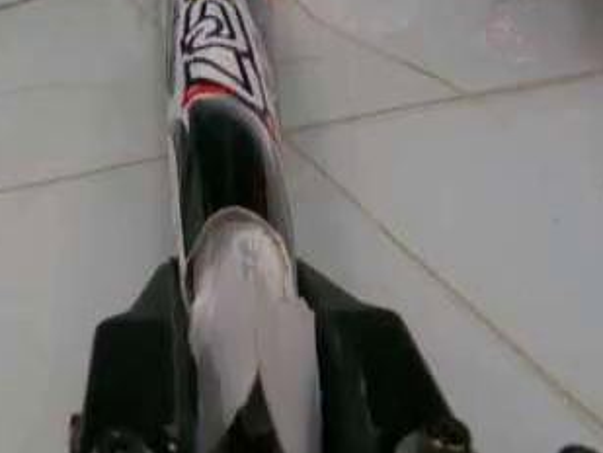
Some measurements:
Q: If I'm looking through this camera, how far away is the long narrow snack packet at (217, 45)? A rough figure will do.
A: The depth is 15 cm.
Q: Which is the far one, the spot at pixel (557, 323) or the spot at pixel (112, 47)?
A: Looks like the spot at pixel (112, 47).
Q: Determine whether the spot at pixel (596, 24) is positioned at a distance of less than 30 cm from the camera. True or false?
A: true
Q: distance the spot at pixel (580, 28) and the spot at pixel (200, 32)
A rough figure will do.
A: approx 11 cm
